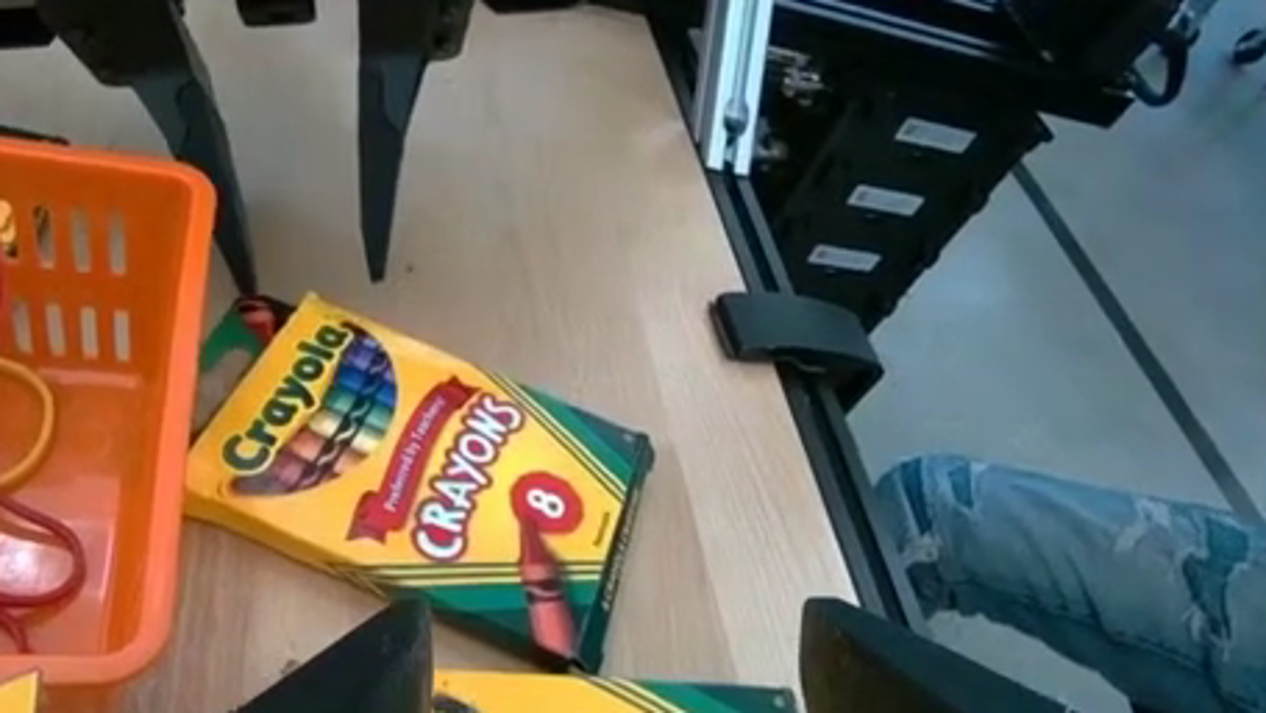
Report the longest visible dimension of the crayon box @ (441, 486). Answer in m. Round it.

Looks like 0.10 meters.

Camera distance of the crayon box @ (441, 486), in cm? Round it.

Roughly 22 centimeters.

